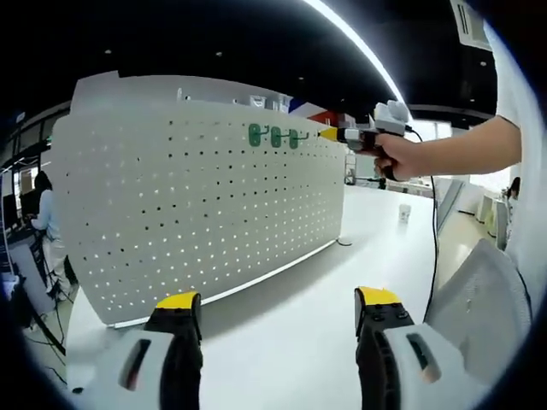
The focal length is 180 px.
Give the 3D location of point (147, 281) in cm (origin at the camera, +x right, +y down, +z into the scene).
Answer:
(-21.7, 12.2, 22.9)

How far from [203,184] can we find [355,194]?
1462 millimetres

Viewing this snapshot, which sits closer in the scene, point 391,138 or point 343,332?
point 343,332

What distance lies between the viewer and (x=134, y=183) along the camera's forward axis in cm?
19.9

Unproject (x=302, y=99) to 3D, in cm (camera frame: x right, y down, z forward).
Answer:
(62.3, -256.3, 364.5)

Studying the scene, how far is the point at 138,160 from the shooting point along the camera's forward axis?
0.198 meters

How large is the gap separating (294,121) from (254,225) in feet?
0.806

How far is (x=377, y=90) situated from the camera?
3083 mm

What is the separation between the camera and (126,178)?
0.190 metres

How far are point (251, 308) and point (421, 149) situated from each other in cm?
43.4

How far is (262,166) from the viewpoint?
1.128ft

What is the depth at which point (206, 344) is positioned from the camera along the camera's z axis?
0.702 ft

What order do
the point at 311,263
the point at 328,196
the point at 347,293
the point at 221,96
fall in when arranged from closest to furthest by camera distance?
the point at 347,293 → the point at 311,263 → the point at 328,196 → the point at 221,96

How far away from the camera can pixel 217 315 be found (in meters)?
0.283

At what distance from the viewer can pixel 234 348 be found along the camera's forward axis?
8.42 inches

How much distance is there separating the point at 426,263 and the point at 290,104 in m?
4.091

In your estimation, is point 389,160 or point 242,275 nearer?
point 389,160

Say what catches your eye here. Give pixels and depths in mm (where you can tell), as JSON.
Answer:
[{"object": "small cup", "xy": [403, 212], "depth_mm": 741}, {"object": "white perforated mounting plate", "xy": [197, 205], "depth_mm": 273}, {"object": "black cable", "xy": [436, 256]}, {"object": "white table", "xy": [342, 282], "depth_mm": 379}]
